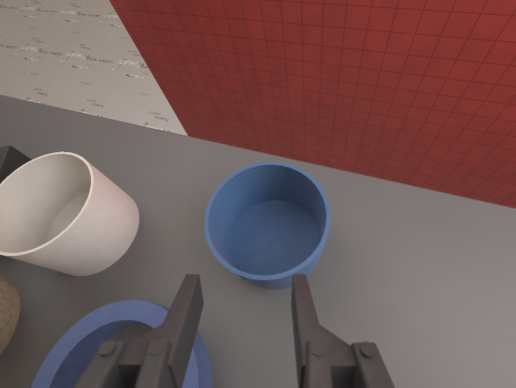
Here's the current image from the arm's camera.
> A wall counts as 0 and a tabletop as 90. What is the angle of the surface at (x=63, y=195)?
0 deg
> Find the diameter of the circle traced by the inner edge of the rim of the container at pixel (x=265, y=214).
69 millimeters
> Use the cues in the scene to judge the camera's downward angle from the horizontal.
61 deg
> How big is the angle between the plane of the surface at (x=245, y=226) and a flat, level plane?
0 deg
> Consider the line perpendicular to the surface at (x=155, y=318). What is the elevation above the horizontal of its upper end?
90 deg
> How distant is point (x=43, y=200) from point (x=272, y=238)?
182 millimeters
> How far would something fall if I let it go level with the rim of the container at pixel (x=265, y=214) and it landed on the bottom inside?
46 millimeters
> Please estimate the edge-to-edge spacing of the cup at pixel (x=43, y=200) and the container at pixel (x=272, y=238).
74 millimeters
